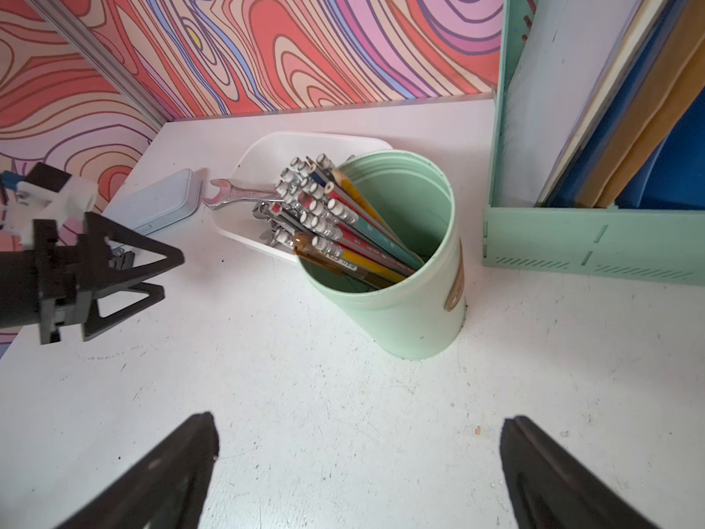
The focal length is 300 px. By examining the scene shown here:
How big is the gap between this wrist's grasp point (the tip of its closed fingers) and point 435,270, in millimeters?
96

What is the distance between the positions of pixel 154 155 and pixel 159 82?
5.75 inches

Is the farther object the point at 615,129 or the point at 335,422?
the point at 335,422

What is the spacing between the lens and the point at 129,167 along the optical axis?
719 mm

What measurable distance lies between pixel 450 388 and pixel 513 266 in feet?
0.416

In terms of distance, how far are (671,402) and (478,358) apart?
136mm

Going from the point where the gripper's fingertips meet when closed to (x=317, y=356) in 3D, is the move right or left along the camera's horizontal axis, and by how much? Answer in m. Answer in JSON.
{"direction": "left", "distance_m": 0.043}

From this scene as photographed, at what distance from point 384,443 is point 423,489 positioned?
45mm

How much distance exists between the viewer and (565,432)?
8.90 inches

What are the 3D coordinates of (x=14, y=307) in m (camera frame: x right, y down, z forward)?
(-0.266, 0.032, 0.246)

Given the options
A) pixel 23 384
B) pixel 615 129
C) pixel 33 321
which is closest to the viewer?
pixel 615 129

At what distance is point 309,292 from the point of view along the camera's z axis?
37.0cm

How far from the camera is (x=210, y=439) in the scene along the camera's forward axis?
0.307 feet

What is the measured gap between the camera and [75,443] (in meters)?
0.397

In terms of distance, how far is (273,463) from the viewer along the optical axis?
0.296 m

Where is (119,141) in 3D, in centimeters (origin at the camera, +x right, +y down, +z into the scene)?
(-52.5, -26.0, 69.5)

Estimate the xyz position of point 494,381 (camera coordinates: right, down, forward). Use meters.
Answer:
(0.127, 0.097, 0.258)

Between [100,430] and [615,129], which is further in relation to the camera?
[100,430]

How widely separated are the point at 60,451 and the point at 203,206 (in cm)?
36.5

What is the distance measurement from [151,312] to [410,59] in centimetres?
51.7

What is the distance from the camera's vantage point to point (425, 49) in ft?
1.347

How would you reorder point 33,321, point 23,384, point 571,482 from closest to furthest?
point 571,482, point 33,321, point 23,384

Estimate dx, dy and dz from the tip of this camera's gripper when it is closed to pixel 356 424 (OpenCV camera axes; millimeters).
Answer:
(0, 92, 189)

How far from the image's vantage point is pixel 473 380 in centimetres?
26.4

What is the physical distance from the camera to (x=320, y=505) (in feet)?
0.872

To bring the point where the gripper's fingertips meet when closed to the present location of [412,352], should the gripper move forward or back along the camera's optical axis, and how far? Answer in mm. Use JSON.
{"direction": "forward", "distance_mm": 170}
